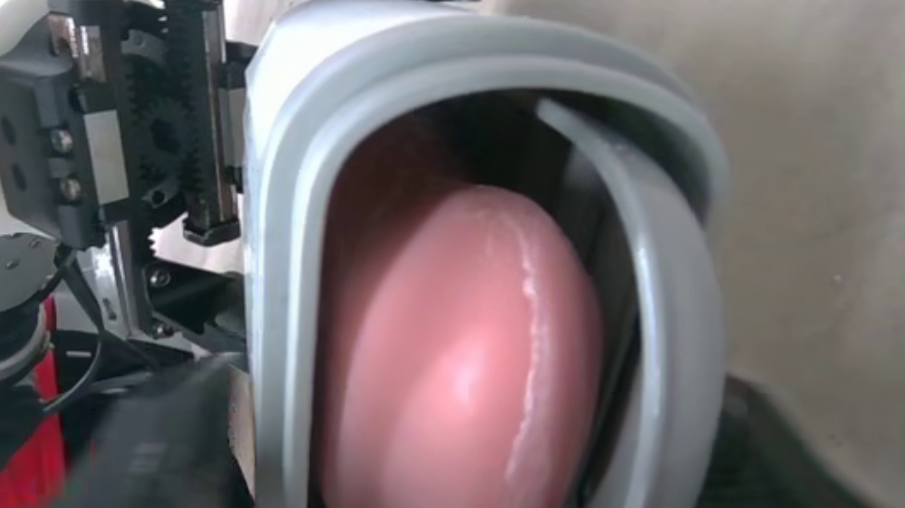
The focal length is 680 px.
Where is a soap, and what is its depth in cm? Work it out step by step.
Position in the image: (457, 389)
Edges: (324, 383), (592, 416)
Size in the image = √((592 − 324)² + (416 − 383)²) = 270 px
Real size ≈ 2.6 cm
Depth = focal length × real size / size in the image = 680 × 2.6 / 270 = 6.5 cm
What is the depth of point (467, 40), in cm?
6.4
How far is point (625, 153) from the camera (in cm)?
6.3
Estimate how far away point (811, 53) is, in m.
0.112
